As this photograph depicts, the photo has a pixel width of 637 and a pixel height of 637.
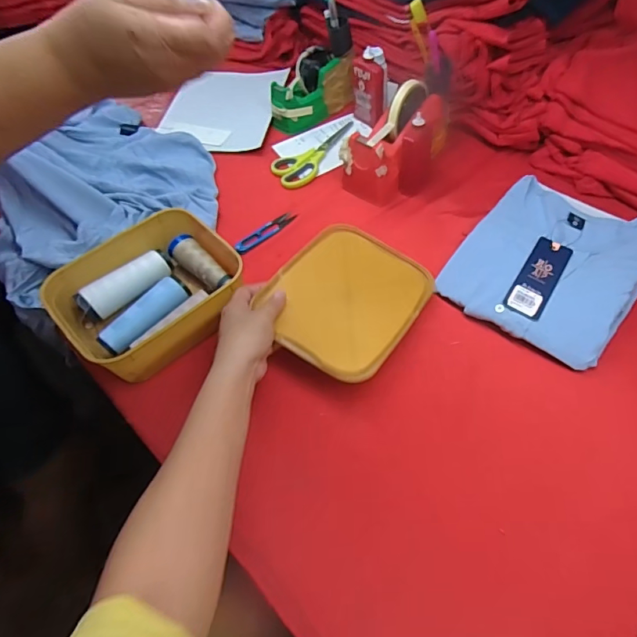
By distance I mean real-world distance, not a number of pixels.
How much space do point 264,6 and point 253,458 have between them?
875mm

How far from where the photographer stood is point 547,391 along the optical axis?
19.53 inches

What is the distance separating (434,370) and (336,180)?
354mm

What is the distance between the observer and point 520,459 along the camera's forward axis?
48.1 cm

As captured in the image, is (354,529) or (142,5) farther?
(354,529)

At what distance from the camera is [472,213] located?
26.62 inches

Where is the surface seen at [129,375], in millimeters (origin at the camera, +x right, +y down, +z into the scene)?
(-205, 64, 539)

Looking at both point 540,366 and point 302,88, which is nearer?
point 540,366

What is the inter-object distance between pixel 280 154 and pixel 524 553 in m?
0.679

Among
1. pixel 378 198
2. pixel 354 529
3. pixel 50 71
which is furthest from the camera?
pixel 378 198

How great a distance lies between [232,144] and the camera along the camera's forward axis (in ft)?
2.584

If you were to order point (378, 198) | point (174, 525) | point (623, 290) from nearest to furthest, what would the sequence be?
point (174, 525) → point (623, 290) → point (378, 198)

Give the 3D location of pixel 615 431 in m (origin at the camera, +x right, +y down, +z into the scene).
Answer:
(0.324, 0.124, 0.456)

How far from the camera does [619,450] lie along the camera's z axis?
0.446 m

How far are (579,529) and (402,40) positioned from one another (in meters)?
0.789

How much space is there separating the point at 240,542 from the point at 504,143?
26.54 inches

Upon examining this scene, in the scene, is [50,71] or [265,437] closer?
[50,71]

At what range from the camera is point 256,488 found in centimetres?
46.4

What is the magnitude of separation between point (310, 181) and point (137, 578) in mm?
583

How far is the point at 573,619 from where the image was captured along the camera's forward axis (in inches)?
15.60

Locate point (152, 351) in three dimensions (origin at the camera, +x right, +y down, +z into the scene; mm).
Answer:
(-177, 36, 526)

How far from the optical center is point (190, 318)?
0.544 m

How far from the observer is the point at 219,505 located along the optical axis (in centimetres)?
37.9
